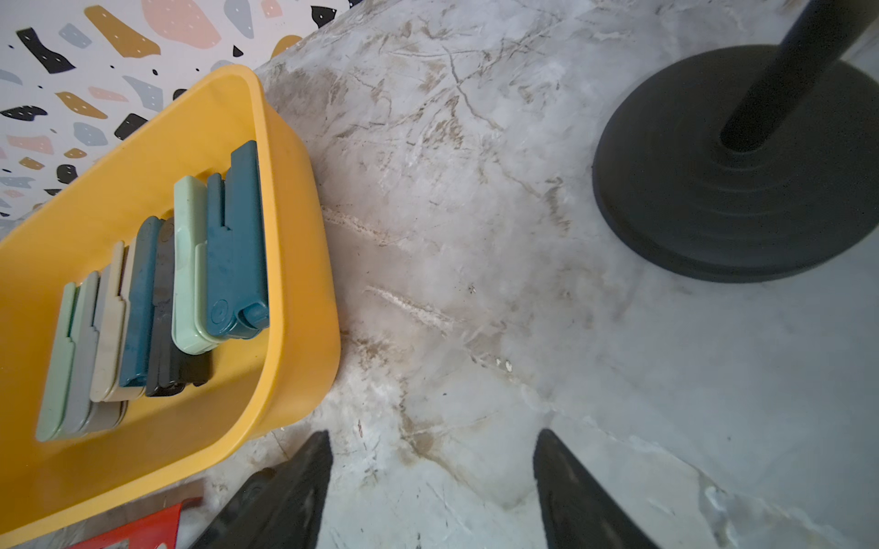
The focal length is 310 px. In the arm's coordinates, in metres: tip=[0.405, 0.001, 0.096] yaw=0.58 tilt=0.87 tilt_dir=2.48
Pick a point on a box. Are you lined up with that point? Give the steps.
Box: pixel (304, 284)
Spot straight below the gripper: (488, 425)
Error right in the picture ≈ -0.089 m
Error up in the picture ≈ 0.067 m
Picture right, in the arm's axes = (cos(yaw), sin(yaw)) = (cos(0.58), sin(0.58)) = (0.836, 0.548)
Picture up, in the arm's axes = (-sin(yaw), cos(yaw)) = (-0.548, 0.836)
Move = error right * picture right + error up * picture up = -0.089 * (0.836, 0.548) + 0.067 * (-0.548, 0.836) = (-0.111, 0.007) m
Target = tip + move = (0.405, 0.001) + (-0.111, 0.007) = (0.294, 0.008) m
Length of the move = sqrt((-0.111)^2 + 0.007^2) = 0.111 m
Lined up (within 0.02 m)? 0.111 >= 0.02, so no
